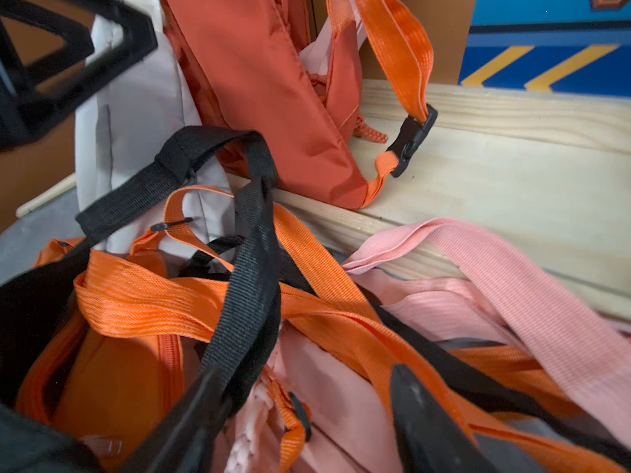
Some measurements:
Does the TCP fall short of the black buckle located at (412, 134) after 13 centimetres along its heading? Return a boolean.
true
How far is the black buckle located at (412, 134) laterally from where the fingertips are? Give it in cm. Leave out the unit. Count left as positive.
-9.7
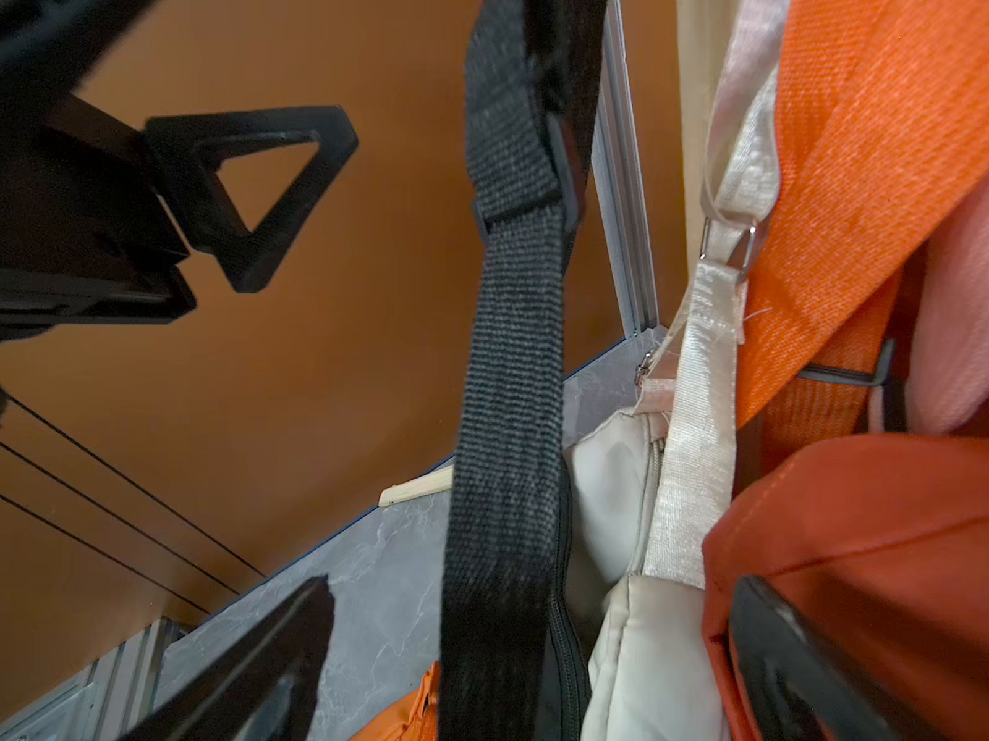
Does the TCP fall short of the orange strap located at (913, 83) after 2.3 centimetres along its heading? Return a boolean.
true
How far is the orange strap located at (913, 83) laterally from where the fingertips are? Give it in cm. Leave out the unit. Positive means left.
-8.9
